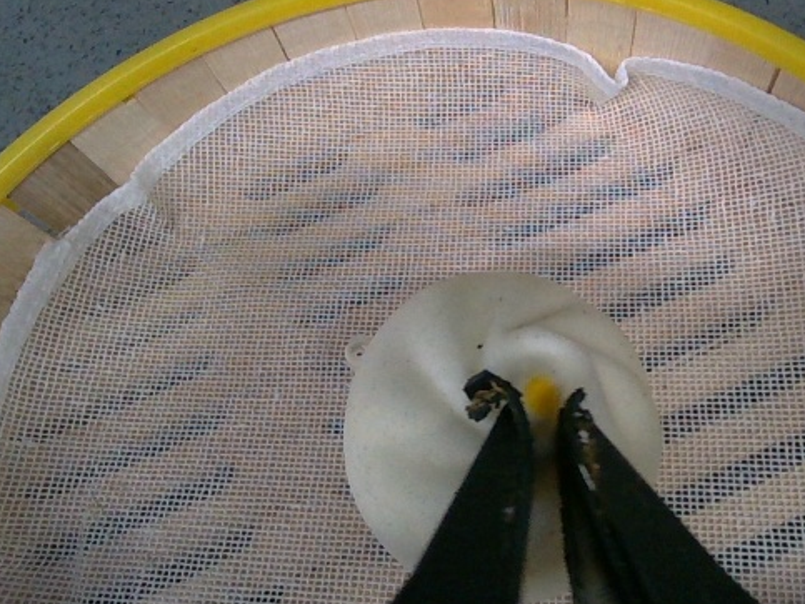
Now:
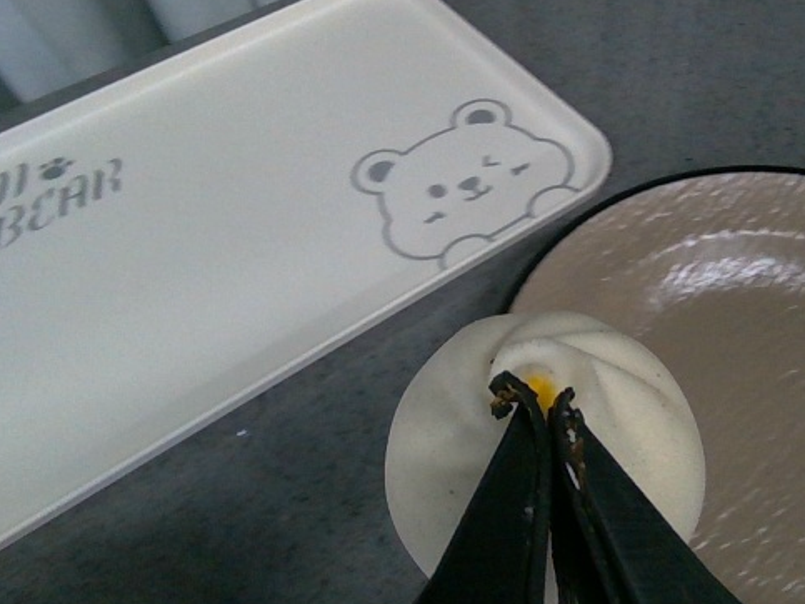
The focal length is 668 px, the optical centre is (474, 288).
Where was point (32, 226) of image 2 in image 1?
out of view
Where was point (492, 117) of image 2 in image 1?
out of view
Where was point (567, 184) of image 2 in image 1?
out of view
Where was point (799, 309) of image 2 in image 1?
out of view
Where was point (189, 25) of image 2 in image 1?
out of view
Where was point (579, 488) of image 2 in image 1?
on the gripper
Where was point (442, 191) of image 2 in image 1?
out of view
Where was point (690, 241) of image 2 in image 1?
out of view
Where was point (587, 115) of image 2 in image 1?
out of view
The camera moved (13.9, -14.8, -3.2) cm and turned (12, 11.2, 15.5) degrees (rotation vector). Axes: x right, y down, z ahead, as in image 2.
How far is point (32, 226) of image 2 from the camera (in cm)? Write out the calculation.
In image 1: out of view, so can't triangulate
Depth: about 38.3 cm
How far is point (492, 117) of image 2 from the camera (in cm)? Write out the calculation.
In image 1: out of view, so can't triangulate
Depth: about 40.0 cm
